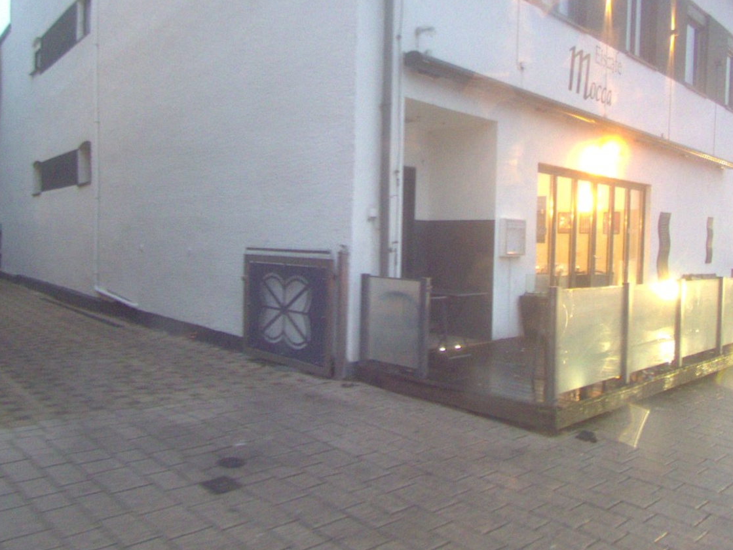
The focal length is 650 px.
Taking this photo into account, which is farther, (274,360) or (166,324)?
(166,324)

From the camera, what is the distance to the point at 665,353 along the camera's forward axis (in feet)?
23.0

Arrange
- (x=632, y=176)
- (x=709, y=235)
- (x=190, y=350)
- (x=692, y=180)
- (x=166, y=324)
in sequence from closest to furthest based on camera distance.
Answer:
(x=190, y=350), (x=166, y=324), (x=632, y=176), (x=692, y=180), (x=709, y=235)

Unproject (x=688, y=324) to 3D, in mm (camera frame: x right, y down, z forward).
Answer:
(3398, 497, 7241)

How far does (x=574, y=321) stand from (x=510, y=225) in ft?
11.6

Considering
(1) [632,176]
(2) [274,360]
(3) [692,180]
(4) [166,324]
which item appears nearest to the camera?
(2) [274,360]

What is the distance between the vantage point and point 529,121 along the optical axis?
29.8 feet

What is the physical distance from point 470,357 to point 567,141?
4368 mm

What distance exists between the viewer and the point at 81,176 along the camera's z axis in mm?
14176

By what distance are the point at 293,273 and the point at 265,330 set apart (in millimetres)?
892

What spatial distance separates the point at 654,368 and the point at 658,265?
22.0 feet

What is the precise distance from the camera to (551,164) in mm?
9673

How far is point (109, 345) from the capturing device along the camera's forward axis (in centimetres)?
848

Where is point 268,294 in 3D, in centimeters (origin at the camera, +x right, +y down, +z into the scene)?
(-121, 23, 790)

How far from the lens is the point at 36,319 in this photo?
1109cm

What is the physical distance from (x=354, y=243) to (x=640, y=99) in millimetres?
7600

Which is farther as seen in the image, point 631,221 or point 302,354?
point 631,221

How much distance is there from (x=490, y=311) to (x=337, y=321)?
2.66m

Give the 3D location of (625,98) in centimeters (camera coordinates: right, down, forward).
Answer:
(434, -287, 1132)

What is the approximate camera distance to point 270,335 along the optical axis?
7.71 metres

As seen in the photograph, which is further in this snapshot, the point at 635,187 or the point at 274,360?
the point at 635,187

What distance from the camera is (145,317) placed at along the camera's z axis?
11068 millimetres

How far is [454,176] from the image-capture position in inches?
356
